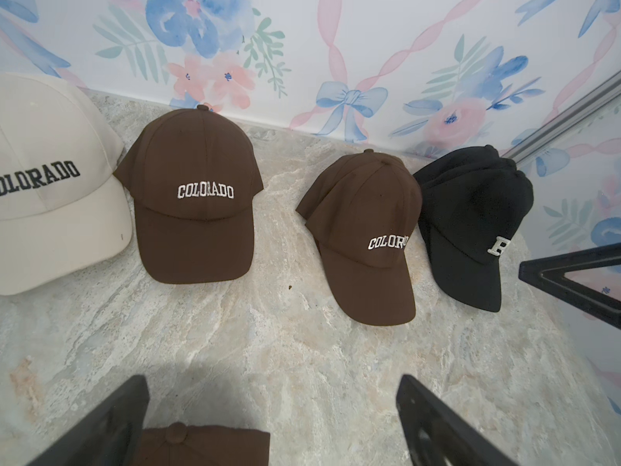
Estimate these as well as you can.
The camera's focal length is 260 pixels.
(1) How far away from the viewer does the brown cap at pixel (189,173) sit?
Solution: About 0.325 metres.
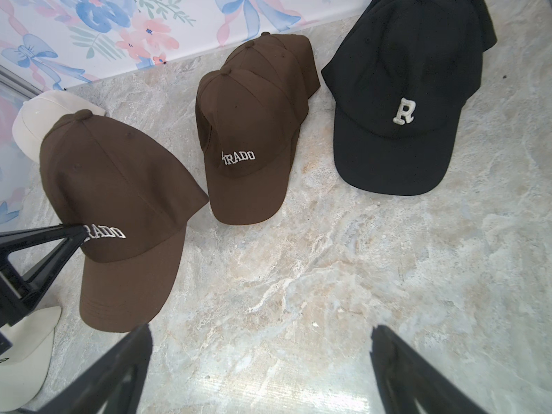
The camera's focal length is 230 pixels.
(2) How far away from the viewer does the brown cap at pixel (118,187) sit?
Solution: About 0.227 metres.
